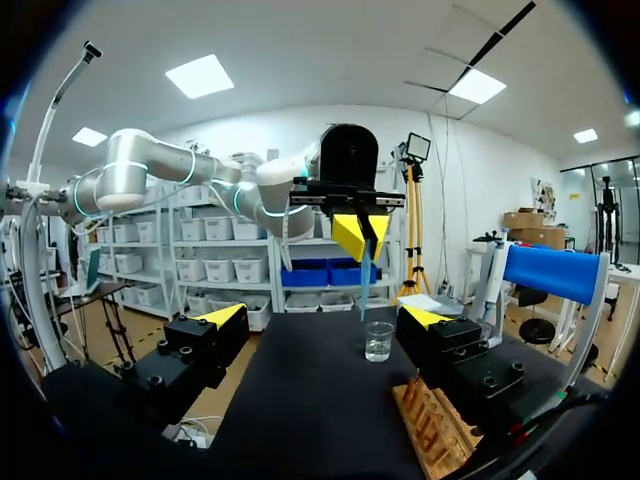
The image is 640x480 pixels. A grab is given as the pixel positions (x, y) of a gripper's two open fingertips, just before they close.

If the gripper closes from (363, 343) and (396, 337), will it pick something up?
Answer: Yes

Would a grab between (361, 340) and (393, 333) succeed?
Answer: Yes

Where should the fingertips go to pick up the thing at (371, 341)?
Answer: [[361, 338], [397, 338]]

